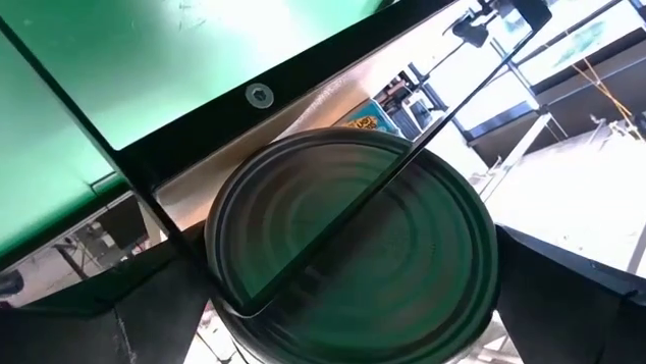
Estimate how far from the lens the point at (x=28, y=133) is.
Somewhere near 0.234 m.

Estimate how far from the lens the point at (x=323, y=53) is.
Somewhere near 0.112 m.

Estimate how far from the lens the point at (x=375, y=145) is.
Somewhere near 0.106 m.

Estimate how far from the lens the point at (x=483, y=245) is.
Somewhere near 0.090 m.

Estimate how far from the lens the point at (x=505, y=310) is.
Somewhere near 0.089 m.

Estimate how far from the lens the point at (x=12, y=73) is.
Somewhere near 0.188 m.

